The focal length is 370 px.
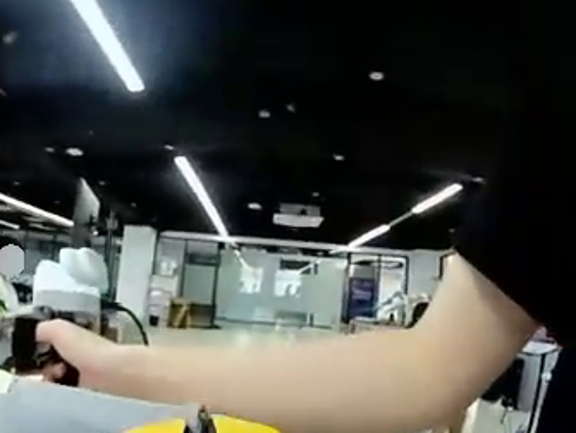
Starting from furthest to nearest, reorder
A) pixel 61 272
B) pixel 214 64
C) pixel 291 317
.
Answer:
1. pixel 291 317
2. pixel 214 64
3. pixel 61 272

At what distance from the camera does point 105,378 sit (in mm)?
224

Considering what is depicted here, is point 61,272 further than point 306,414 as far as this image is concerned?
Yes

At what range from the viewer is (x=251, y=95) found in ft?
10.16

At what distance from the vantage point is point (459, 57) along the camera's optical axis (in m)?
2.46

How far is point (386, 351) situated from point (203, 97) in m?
3.17

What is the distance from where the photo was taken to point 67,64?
242.0 cm

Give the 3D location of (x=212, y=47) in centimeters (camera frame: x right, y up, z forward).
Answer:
(-50.9, 128.6, 249.4)

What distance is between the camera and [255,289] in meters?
5.37

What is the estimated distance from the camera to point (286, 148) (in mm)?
3909

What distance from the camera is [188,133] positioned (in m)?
3.60

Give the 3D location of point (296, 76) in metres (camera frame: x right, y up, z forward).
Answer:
(0.109, 1.152, 2.861)

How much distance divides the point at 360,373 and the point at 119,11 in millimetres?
2598

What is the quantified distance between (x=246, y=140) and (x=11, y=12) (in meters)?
2.58

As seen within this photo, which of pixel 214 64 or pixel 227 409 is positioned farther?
pixel 214 64

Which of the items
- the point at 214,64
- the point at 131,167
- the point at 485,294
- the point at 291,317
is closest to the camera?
the point at 485,294

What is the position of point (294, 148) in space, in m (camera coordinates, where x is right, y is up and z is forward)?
(0.087, 0.728, 3.887)

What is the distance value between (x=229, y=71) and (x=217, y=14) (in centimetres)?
62.2

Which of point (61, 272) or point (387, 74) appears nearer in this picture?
point (61, 272)

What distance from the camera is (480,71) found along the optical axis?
2560 mm

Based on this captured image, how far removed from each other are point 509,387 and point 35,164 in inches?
253.51

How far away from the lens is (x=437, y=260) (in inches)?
226.54

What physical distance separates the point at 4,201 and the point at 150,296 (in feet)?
8.82
